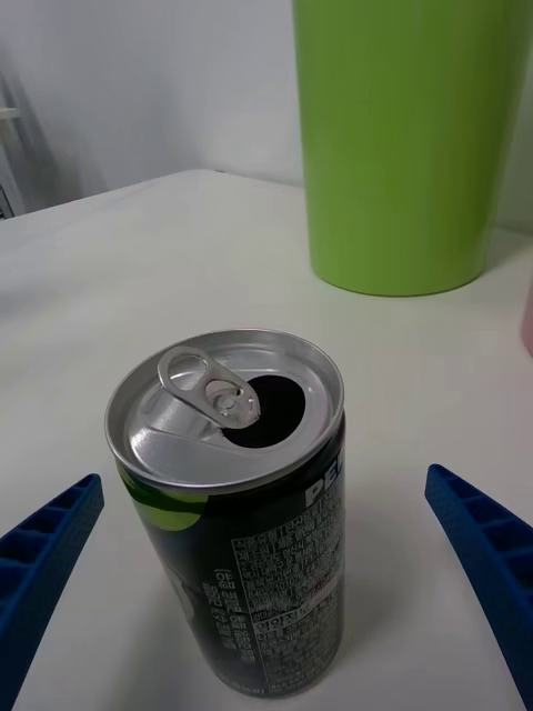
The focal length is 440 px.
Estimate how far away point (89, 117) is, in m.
1.11
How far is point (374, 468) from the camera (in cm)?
20.4
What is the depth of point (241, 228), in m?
0.51
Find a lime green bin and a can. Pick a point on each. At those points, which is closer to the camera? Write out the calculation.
Lime green bin: pixel (405, 137), depth ≈ 27.4 cm
Can: pixel (238, 470), depth ≈ 8.1 cm
Depths: 8.1 < 27.4
Answer: can
